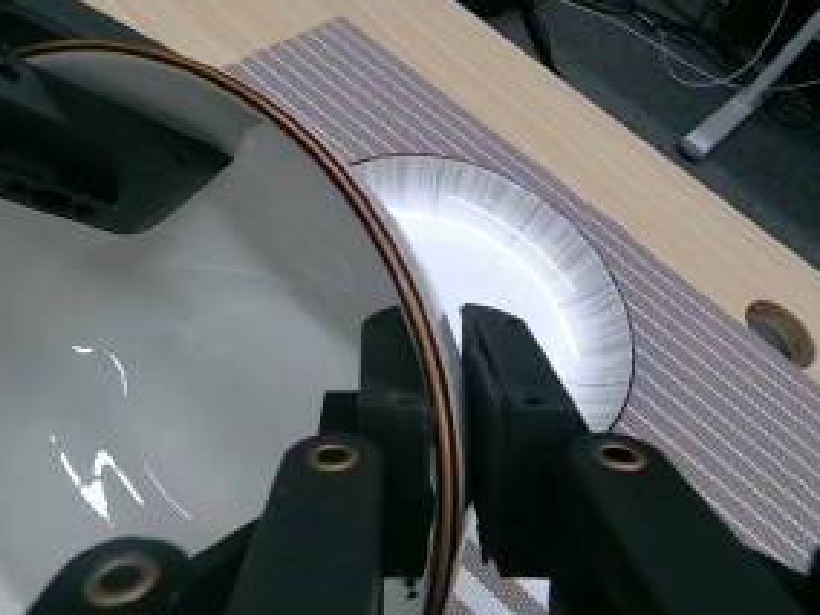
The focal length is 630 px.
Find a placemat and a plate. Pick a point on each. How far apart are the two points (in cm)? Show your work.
Placemat: pixel (778, 451), depth ≈ 34.0 cm
Plate: pixel (509, 258), depth ≈ 35.1 cm
Offset across the image ≈ 18.0 cm
Depth offset = 35.1 − 34.0 = 1.1 cm
Straight-line distance = √(offset across the image² + depth offset²) = √(18.0² + 1.1²) = 18.0 cm
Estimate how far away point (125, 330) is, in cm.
14.0
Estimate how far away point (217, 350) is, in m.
0.14
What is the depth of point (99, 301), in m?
0.14
